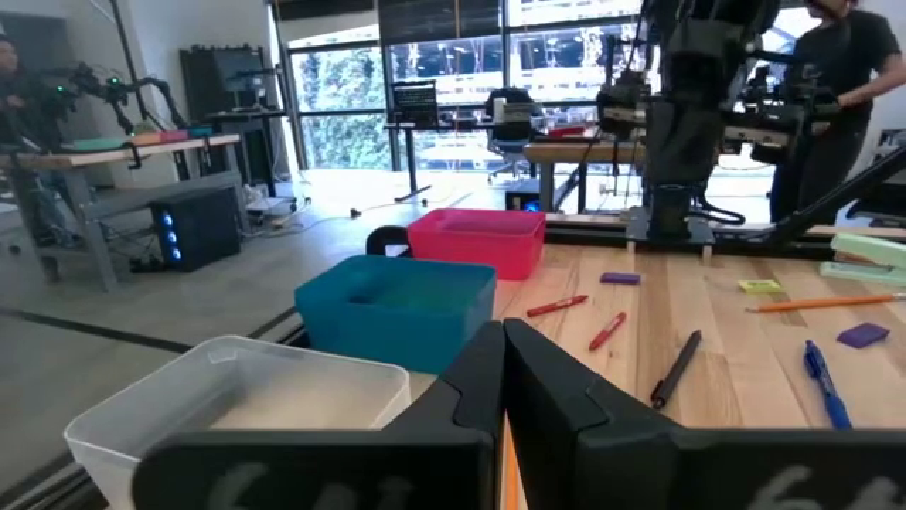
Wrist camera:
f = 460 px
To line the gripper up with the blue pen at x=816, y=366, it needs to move 0.302 m to the right.
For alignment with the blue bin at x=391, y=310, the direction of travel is left.
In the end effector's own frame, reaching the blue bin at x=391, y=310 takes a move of 0.070 m to the left, 0.127 m down and 0.273 m forward.
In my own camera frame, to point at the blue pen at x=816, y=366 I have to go down.
